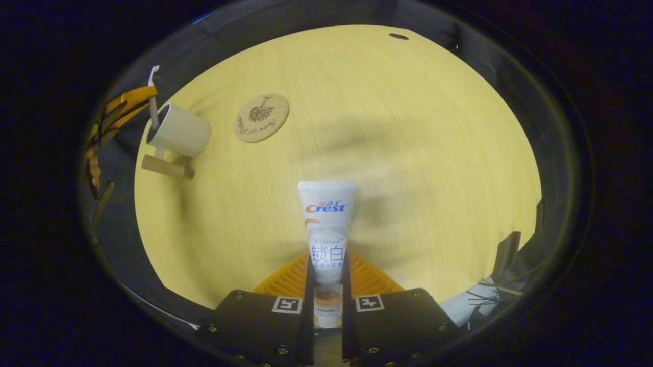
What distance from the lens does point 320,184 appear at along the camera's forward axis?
4.14 inches

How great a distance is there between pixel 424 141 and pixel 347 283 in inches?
7.91

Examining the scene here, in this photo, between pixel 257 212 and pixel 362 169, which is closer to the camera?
pixel 362 169

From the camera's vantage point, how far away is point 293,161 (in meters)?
0.207

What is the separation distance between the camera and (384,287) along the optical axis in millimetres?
82

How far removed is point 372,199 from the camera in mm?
186

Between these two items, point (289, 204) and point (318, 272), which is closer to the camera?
point (318, 272)

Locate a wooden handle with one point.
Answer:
[164,166]

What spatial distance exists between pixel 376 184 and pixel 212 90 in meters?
0.448

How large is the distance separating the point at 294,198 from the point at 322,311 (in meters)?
0.151

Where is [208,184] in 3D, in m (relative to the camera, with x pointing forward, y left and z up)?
(0.233, 0.187, 0.028)

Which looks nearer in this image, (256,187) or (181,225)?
(256,187)

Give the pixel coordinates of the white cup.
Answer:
(179, 133)

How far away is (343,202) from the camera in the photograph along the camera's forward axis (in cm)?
10.6

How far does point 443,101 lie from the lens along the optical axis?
0.541 ft

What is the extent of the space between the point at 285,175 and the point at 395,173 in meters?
0.134

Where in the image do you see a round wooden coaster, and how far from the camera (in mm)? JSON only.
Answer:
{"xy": [261, 117], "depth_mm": 220}

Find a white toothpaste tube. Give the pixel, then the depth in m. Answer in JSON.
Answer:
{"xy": [326, 219], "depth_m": 0.109}

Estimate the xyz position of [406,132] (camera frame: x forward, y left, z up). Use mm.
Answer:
(180, -108, 97)

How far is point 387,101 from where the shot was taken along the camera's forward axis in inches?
7.33

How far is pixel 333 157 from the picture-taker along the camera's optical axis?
0.648 feet

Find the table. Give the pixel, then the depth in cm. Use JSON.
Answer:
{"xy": [408, 127], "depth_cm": 17.9}
